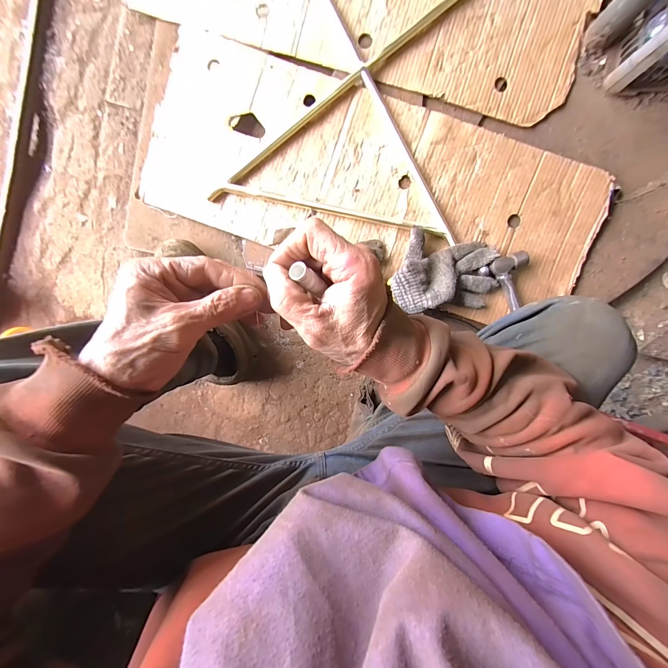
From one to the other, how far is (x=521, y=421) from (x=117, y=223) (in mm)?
745

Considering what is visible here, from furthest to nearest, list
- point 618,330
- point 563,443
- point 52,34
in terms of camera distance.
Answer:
point 52,34, point 618,330, point 563,443

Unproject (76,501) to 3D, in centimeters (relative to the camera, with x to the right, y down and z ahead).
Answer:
(-16.4, 10.7, 19.6)

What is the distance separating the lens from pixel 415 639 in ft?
0.40

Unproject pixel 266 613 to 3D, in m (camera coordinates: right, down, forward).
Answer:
(-0.031, 0.128, 0.140)

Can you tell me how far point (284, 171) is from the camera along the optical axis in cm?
55.6

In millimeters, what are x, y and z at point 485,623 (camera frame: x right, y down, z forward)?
(62, 118, 125)

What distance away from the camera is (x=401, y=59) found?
20.65 inches

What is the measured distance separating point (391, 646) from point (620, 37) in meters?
0.81

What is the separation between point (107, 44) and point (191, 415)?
0.73 meters

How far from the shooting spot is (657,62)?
17.81 inches

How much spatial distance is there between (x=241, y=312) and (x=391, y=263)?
0.39m

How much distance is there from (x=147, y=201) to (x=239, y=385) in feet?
1.28

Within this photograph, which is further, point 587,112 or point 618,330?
point 587,112

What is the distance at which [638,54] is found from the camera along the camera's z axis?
44.8 cm

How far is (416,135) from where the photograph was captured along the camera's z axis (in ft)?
1.75

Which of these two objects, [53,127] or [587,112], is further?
[53,127]

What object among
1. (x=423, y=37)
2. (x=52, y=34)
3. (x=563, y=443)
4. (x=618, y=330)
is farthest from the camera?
(x=52, y=34)

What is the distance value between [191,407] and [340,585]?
1.894ft

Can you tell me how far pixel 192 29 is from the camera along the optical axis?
0.54 meters

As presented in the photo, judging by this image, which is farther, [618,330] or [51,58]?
[51,58]

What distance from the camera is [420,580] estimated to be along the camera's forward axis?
0.461 ft

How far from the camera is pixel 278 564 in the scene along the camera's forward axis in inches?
6.24
